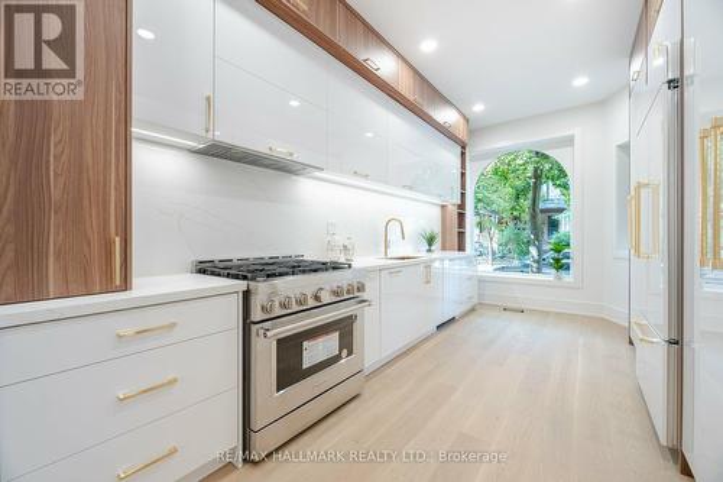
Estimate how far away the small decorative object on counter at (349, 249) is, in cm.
268.6
